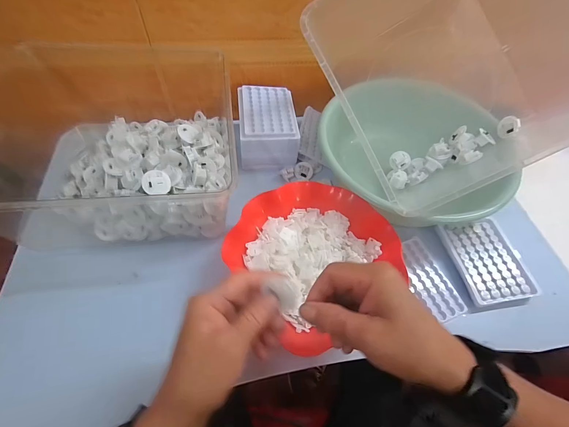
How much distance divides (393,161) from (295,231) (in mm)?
218

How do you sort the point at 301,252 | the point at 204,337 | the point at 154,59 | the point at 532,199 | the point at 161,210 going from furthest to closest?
the point at 532,199
the point at 154,59
the point at 301,252
the point at 161,210
the point at 204,337

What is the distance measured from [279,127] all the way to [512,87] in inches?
14.57

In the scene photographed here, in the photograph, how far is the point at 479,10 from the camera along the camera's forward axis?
43.6cm

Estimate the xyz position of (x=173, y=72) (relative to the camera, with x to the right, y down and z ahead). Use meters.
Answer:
(-0.197, -0.250, 0.504)

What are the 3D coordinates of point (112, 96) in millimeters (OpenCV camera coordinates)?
(-323, -219, 531)

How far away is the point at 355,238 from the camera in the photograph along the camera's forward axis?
0.419 meters

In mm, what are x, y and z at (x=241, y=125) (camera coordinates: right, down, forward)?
(-70, -145, 467)

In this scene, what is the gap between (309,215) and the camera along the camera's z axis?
1.419 feet

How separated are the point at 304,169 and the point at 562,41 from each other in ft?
1.233

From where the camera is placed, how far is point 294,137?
18.21 inches

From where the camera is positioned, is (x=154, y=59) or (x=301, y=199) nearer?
(x=301, y=199)

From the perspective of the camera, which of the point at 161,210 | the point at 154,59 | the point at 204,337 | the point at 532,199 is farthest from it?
the point at 532,199

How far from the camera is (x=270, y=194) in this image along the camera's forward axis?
0.411m

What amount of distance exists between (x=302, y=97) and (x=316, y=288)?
1.445ft

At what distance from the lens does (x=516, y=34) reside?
1.335 feet

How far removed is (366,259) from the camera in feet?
1.298

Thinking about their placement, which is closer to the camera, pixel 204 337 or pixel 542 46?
pixel 204 337

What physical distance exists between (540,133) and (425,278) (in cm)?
28.3

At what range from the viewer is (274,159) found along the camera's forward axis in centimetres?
49.5

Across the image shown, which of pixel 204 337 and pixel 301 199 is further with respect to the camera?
pixel 301 199

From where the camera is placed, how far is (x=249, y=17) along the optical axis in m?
0.446

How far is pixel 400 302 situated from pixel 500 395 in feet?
0.278
